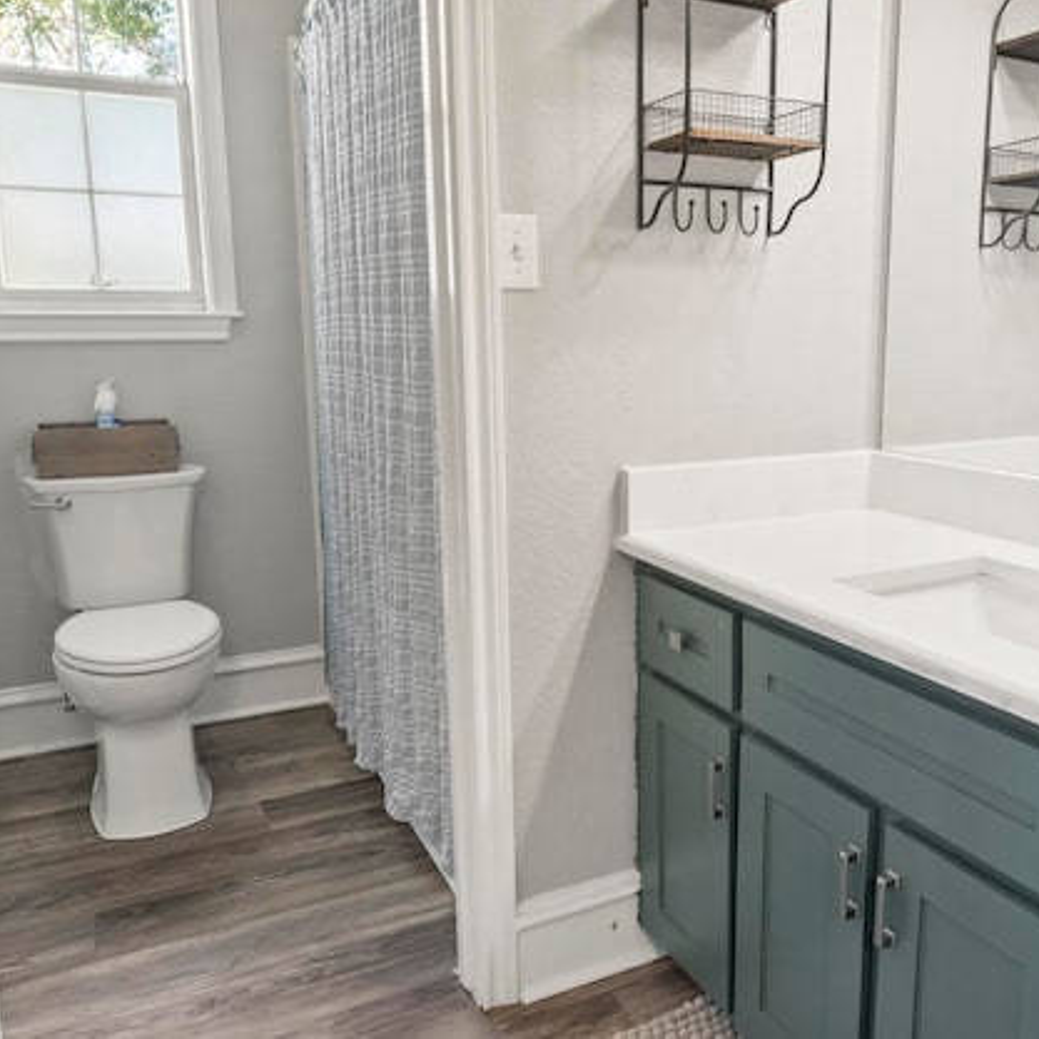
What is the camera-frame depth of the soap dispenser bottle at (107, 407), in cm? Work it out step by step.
Edges: (105, 379), (105, 428)
Actual span across the line of sight ~ 13.3 cm
Span in the image = 428 - 379 = 49 px
Focal length ~ 980 px
Depth = focal length * actual span / span in the image = 980 * 13.3 / 49 = 266.0 cm
